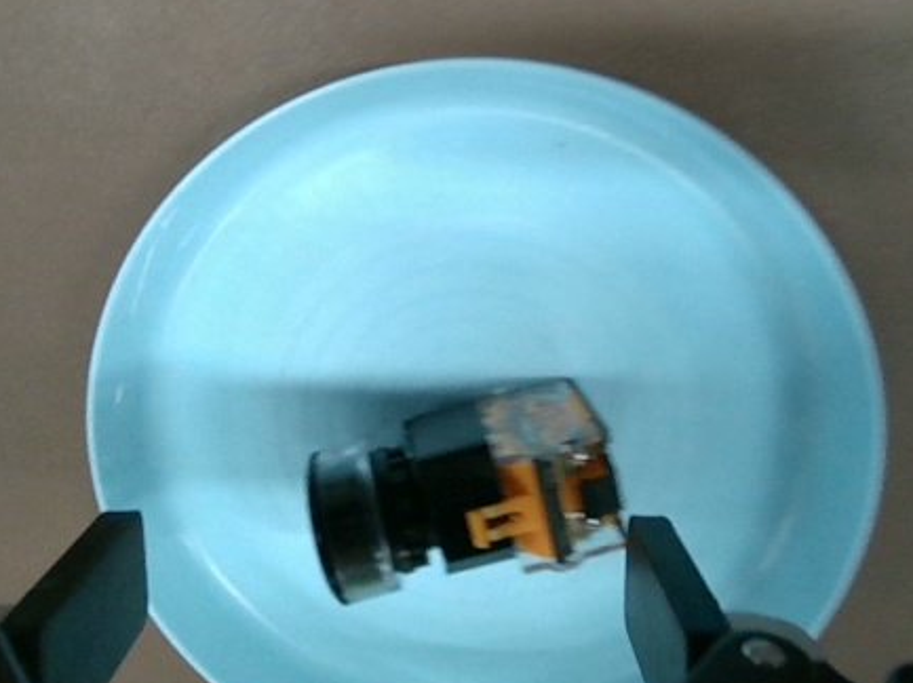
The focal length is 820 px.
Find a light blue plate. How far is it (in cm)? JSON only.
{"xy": [426, 232], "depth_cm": 19.2}
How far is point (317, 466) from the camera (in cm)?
18.2
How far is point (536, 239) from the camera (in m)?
0.190
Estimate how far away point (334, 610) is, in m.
0.218
